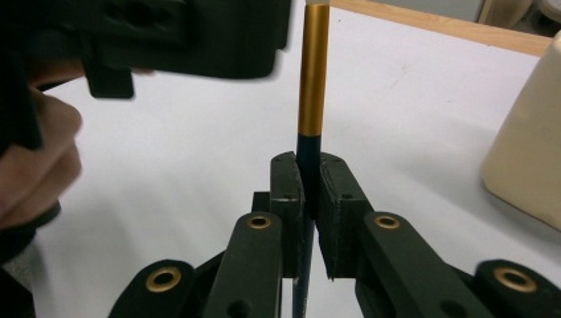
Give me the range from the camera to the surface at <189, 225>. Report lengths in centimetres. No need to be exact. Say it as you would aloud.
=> Twenty-two centimetres.
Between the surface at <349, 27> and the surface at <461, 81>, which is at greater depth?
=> The surface at <349, 27>.
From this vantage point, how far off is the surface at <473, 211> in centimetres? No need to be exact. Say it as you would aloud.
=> Twenty centimetres.
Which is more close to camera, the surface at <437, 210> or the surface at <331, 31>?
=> The surface at <437, 210>.
